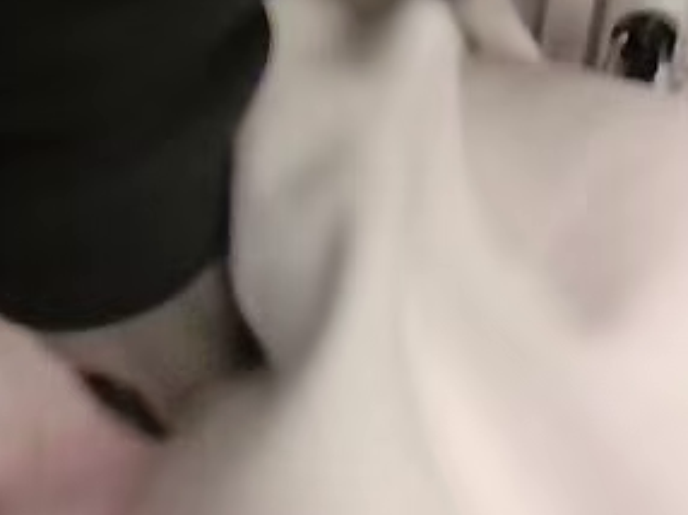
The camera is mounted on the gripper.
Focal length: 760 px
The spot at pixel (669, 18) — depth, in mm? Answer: 100 millimeters
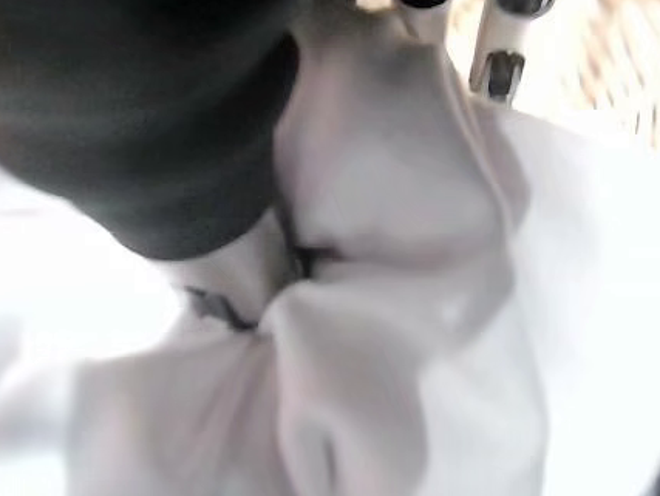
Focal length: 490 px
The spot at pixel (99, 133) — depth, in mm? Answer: 64 millimeters
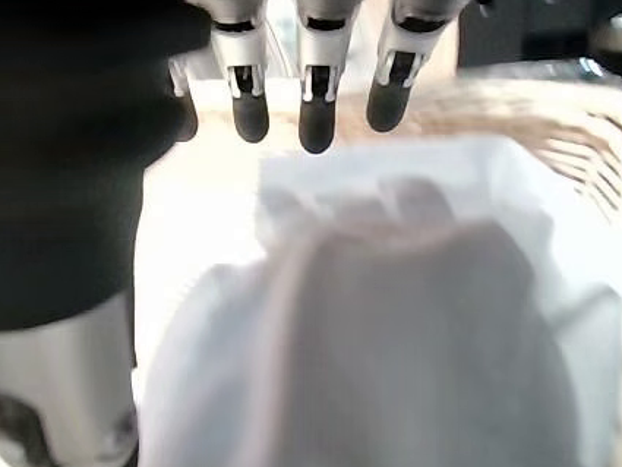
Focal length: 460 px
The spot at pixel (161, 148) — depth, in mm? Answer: 60 millimeters
